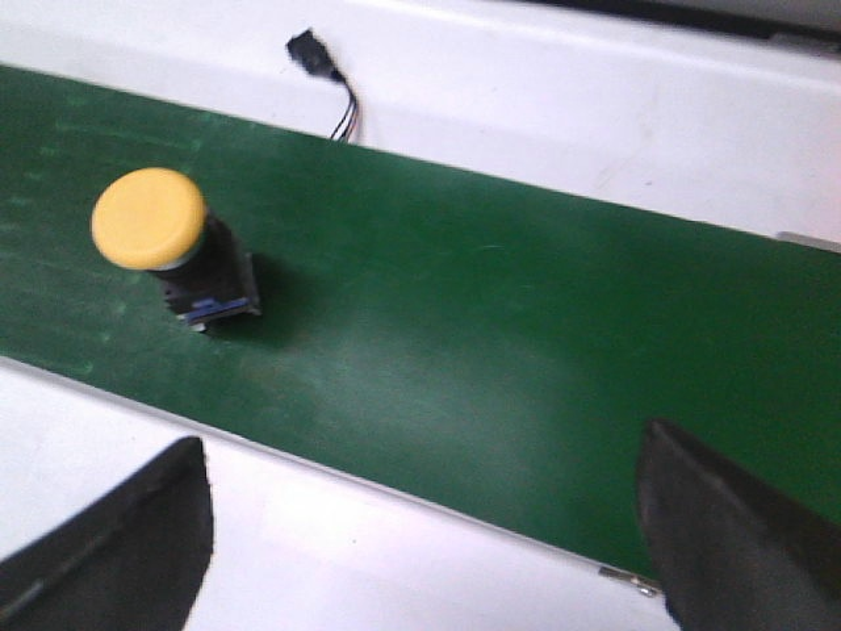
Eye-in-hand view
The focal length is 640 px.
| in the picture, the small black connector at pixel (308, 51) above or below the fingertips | above |
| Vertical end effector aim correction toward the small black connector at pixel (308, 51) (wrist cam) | up |
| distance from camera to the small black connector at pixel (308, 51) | 15.4 inches |
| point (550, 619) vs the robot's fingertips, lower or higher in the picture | lower |
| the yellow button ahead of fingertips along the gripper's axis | 4.4 inches |
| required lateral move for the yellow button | left |
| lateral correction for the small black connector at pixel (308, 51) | left |
